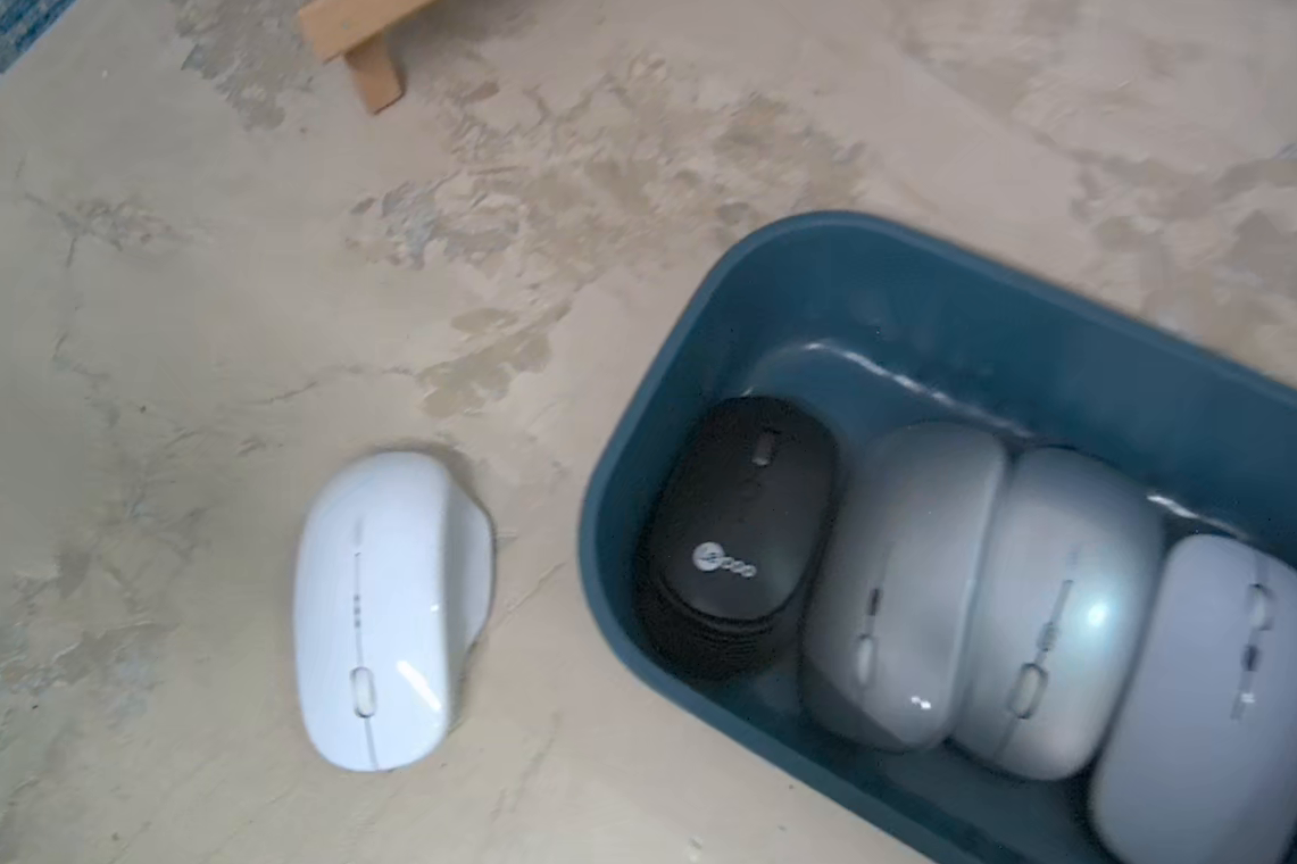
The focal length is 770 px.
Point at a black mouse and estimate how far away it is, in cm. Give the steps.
Position in the image: (743, 505)
Edge pixels: (653, 512), (817, 563)
Apparent size = sqrt((817 - 653)^2 + (563 - 512)^2) = 172 px
Actual size ≈ 6.0 cm
Depth = focal length * actual size / apparent size = 770 * 6.0 / 172 = 26.9 cm
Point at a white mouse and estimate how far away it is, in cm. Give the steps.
Position in the image: (396, 538)
Edge pixels: (294, 611), (488, 611)
Apparent size = 488 - 294 = 194 px
Actual size ≈ 6.8 cm
Depth = focal length * actual size / apparent size = 770 * 6.8 / 194 = 27.0 cm
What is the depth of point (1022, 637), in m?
0.253
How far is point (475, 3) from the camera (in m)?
0.399
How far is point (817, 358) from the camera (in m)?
0.315
